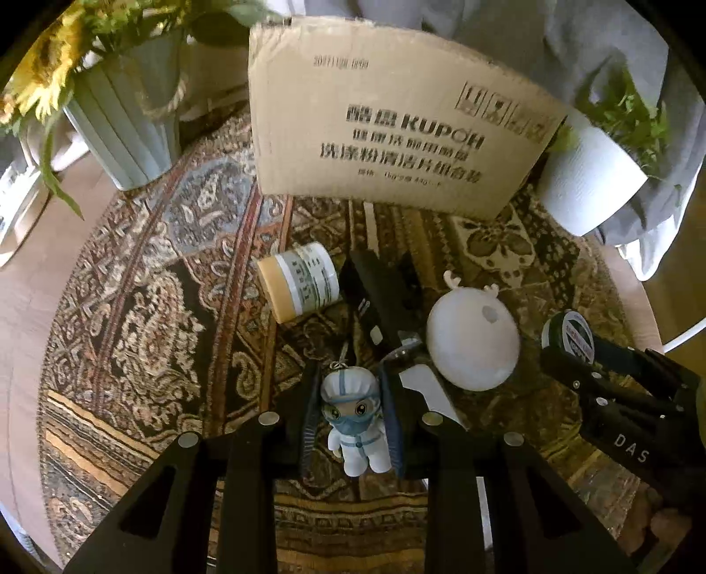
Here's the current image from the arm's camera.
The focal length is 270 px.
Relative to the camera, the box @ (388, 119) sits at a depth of 15cm.
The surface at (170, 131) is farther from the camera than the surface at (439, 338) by 4cm.
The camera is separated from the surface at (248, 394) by 15cm.
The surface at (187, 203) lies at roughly 21cm from the camera.
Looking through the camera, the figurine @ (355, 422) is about 9cm away.
